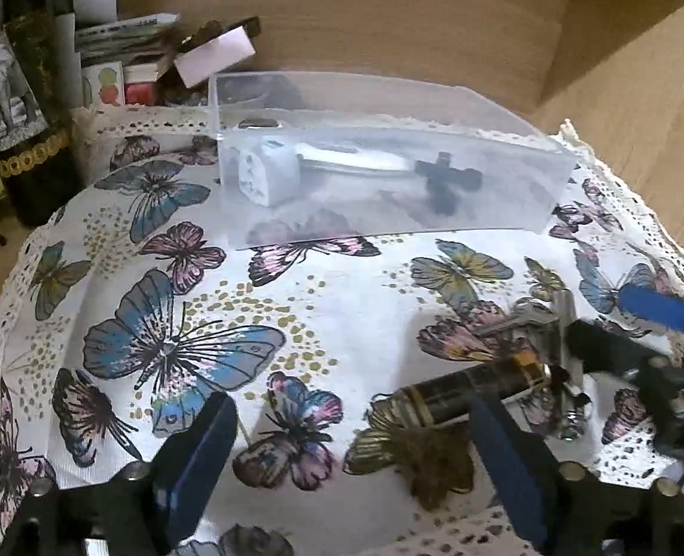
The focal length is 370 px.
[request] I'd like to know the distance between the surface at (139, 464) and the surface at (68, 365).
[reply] I'd say 9.5 centimeters.
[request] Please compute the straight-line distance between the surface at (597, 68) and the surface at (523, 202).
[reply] I get 32.8 centimeters.
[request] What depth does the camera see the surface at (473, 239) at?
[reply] The surface at (473, 239) sits about 25.0 centimeters away.
